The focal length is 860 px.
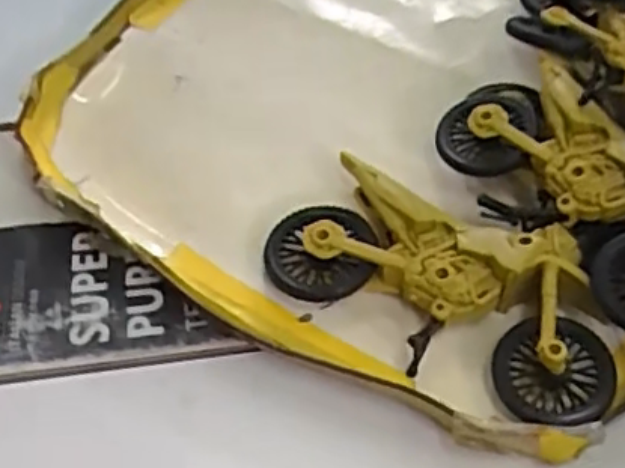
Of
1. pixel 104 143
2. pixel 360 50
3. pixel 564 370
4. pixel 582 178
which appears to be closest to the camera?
pixel 564 370

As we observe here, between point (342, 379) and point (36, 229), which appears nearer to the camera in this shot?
point (342, 379)

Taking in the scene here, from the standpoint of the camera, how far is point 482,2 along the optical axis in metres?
0.41

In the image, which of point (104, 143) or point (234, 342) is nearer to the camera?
point (234, 342)

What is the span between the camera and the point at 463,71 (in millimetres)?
376

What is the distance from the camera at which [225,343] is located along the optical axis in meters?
0.28

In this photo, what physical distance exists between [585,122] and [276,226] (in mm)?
116

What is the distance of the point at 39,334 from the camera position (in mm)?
285

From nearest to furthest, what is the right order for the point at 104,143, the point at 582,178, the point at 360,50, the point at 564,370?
1. the point at 564,370
2. the point at 582,178
3. the point at 104,143
4. the point at 360,50

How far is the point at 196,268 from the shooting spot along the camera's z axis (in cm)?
29.9

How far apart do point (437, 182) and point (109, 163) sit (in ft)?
0.42

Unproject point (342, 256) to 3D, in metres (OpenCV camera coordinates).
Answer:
(0.010, 0.008, 0.289)

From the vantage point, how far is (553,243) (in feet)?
0.92

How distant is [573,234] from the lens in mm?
292

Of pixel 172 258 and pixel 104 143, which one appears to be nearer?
pixel 172 258

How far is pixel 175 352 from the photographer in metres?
0.28

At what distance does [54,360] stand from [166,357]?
3.4 centimetres

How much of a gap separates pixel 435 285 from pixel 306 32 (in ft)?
0.51

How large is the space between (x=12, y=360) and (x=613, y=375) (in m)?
0.19

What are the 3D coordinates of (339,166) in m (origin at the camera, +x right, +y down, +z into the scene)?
(0.010, -0.026, 0.324)

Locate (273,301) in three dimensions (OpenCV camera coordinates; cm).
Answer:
(-1.3, 2.3, 29.2)

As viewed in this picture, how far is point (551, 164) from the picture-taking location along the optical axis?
0.30m

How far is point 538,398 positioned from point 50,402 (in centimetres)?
15.1
